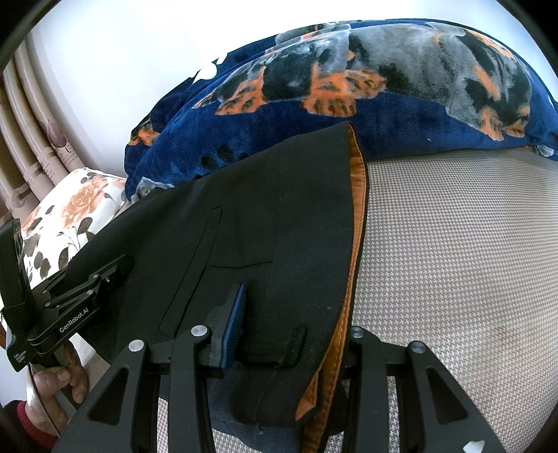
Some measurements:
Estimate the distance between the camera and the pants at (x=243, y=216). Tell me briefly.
Depth: 14.8 centimetres.

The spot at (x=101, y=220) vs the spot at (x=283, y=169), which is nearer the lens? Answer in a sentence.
The closer one is the spot at (x=283, y=169).

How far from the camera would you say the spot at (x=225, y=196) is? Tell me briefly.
About 17.2 centimetres.

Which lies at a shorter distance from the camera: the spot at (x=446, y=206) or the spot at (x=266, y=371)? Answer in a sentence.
The spot at (x=266, y=371) is closest.

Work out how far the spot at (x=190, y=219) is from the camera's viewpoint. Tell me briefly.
Depth: 18.3 centimetres.

